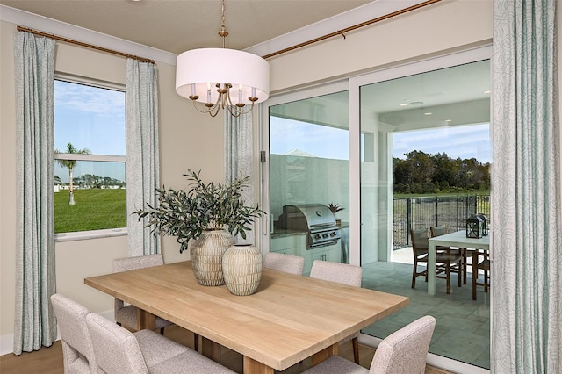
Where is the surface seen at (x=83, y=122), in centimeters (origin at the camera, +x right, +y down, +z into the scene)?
(-187, -61, 374)

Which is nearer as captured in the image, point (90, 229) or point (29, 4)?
point (29, 4)

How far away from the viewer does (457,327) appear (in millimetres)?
2830

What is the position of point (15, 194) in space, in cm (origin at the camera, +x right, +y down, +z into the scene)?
(-215, 6, 319)

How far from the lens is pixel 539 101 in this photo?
228cm

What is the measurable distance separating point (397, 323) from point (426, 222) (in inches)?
33.8

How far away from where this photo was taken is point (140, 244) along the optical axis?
383 centimetres

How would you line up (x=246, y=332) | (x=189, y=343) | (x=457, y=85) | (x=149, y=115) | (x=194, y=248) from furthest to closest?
1. (x=149, y=115)
2. (x=189, y=343)
3. (x=457, y=85)
4. (x=194, y=248)
5. (x=246, y=332)

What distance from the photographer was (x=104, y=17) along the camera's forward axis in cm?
329

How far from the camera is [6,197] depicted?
3146 millimetres

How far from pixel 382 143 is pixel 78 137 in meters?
2.77

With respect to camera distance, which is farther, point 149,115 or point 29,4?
point 149,115

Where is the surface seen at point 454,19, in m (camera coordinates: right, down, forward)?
(1.17, -1.13, 2.67)

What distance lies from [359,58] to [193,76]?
1.57 meters

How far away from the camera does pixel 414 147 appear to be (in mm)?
3021

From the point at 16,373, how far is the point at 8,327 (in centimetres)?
50

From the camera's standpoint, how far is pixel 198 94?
8.57 ft

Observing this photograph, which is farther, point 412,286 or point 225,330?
point 412,286

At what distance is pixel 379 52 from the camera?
305 centimetres

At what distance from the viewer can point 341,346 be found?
327cm

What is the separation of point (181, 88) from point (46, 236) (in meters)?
1.89

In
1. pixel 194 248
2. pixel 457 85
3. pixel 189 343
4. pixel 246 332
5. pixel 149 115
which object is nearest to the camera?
pixel 246 332

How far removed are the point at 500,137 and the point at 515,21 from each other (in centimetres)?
68
